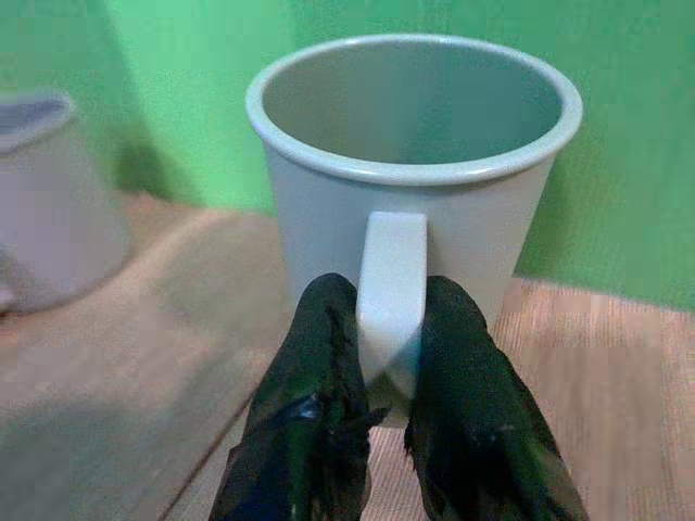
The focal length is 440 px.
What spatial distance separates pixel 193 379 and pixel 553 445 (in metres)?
0.157

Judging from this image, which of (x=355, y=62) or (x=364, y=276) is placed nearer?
(x=364, y=276)

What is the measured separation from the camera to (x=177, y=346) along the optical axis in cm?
19.9

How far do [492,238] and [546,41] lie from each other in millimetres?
88

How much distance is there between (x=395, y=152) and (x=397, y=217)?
92 millimetres

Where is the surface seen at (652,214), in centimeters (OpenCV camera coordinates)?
(12.4, -1.7, 17.9)

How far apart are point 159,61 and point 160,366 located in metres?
0.156

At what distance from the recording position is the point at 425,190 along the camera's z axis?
0.090m

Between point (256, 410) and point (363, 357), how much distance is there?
0.070 ft

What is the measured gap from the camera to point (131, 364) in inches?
7.59

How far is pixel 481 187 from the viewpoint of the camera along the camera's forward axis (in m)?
0.090

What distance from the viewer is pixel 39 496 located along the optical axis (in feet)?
0.496

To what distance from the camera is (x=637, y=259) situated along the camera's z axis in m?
0.193

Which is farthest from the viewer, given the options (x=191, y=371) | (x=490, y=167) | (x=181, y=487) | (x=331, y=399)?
(x=191, y=371)

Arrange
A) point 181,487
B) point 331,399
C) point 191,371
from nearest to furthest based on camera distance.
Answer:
point 331,399 → point 181,487 → point 191,371

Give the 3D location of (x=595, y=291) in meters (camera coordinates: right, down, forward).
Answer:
(0.117, 0.017, 0.207)

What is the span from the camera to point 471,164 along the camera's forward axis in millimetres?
89

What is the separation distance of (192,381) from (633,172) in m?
0.196

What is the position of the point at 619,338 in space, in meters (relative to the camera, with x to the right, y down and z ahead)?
(0.114, 0.034, 0.183)

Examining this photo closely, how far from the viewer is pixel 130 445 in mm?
164

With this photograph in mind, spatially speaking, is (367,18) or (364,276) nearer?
(364,276)

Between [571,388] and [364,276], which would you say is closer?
[364,276]

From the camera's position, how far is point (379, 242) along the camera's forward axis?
0.282ft
